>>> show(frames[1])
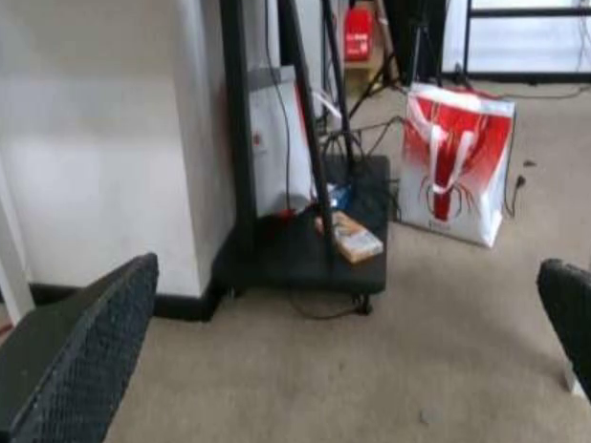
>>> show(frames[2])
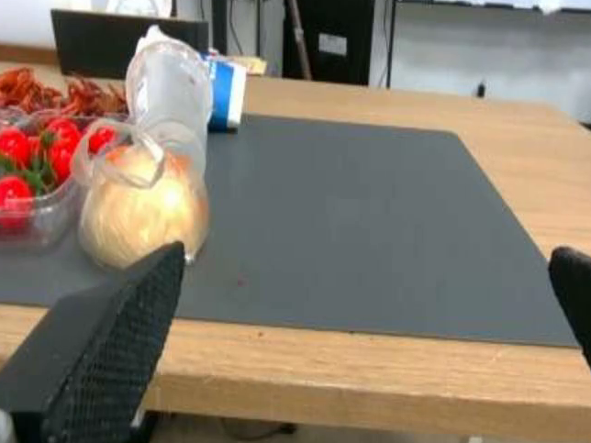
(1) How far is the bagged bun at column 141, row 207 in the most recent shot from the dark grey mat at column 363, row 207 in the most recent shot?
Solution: 0.18 m
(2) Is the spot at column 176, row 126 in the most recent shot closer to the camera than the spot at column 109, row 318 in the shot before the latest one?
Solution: No
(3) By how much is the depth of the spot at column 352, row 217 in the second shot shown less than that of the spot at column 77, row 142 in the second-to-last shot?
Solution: 0.60 m
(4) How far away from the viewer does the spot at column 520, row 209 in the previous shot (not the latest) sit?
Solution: 1.42 m
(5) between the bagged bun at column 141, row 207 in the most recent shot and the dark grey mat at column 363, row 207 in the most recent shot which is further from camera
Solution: The dark grey mat
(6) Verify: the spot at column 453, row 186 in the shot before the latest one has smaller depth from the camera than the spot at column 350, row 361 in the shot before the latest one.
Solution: No
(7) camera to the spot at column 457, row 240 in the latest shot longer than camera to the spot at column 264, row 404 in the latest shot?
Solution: Yes
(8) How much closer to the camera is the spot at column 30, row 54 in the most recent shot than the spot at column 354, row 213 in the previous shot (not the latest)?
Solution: 0.44 m
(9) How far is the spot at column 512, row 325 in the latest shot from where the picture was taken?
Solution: 0.25 m
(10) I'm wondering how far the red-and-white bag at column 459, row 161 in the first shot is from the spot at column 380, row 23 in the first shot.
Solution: 1.52 m
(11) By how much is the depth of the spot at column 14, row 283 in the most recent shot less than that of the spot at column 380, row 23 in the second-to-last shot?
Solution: 2.27 m
